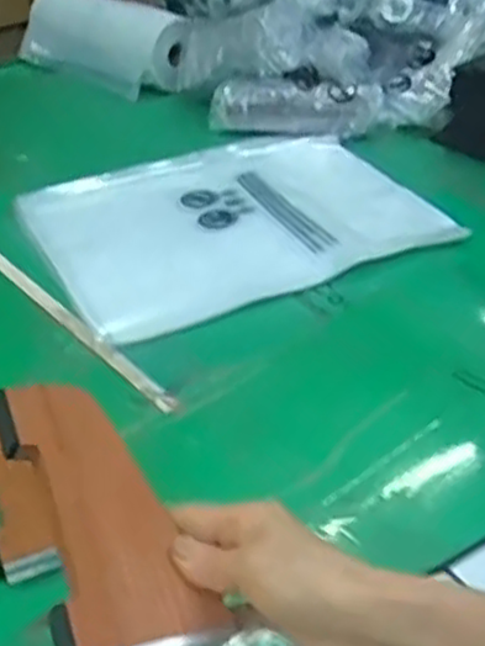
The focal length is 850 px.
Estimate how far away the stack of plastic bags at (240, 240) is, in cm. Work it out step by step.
Endpoints: (71, 303), (444, 212)
True size ≈ 37.8 cm
Size in the image = √((444 − 71)² + (303 − 212)²) = 384 px
Distance = focal length × true size ÷ size in the image = 850 × 37.8 ÷ 384 = 83.7 cm
